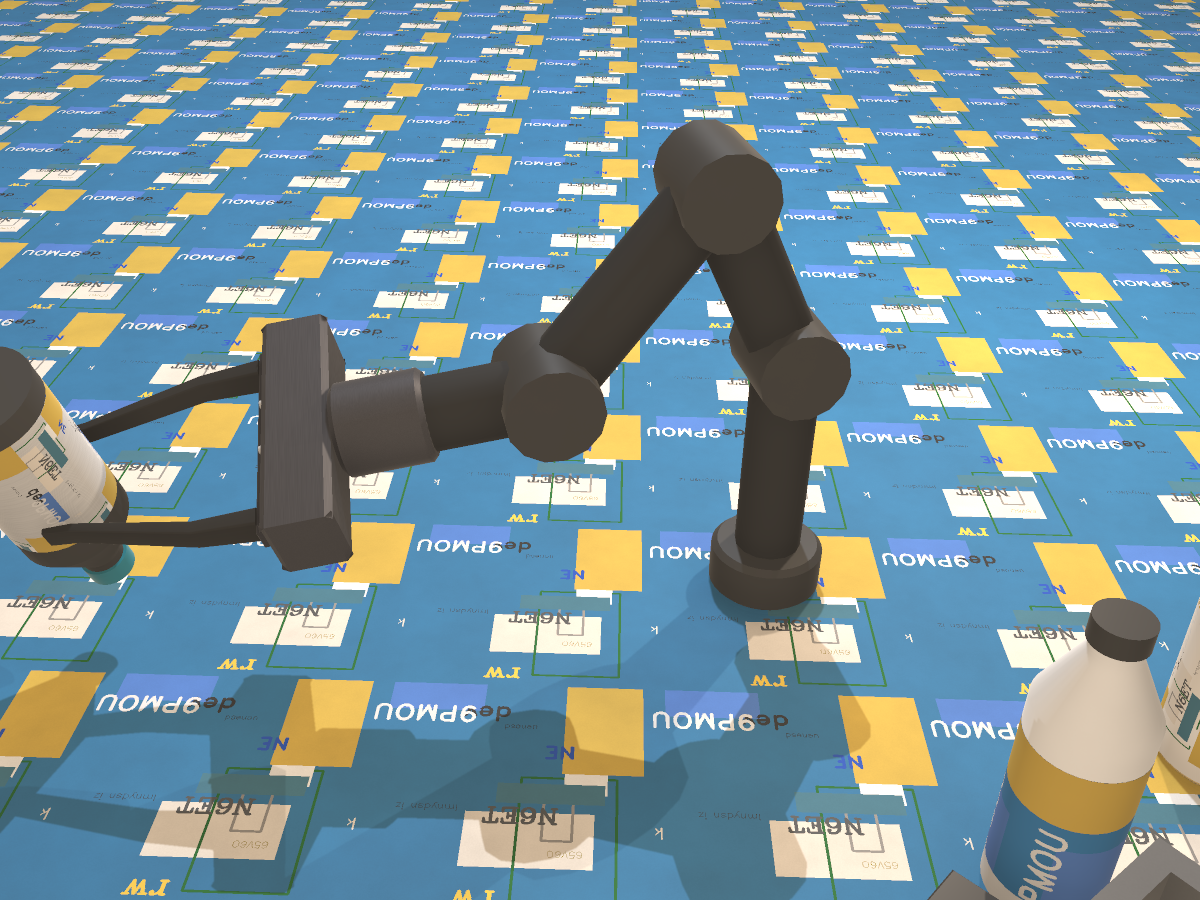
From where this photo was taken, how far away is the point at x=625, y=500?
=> 37.3 in
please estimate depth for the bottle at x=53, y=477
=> 26.2 in
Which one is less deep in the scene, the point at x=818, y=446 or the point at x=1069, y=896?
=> the point at x=1069, y=896
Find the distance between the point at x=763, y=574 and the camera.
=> 32.2 in
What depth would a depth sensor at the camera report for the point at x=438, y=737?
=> 28.7 in
